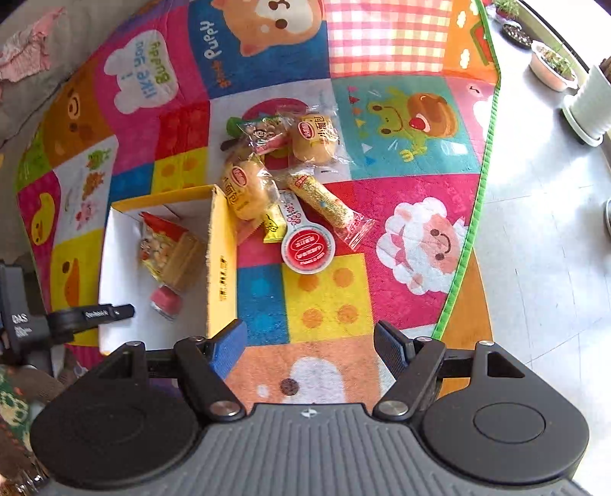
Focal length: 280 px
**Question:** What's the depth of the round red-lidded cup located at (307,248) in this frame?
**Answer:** 32.5 cm

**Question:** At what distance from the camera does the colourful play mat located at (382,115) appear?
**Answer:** 37.0 cm

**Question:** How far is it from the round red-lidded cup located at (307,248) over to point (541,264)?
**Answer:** 92.8 cm

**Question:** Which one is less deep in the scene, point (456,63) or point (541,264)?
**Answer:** Point (456,63)

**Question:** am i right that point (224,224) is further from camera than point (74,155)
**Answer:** No

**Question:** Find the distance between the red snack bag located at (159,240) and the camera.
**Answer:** 32.9 cm

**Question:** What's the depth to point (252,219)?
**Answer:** 33.2 cm

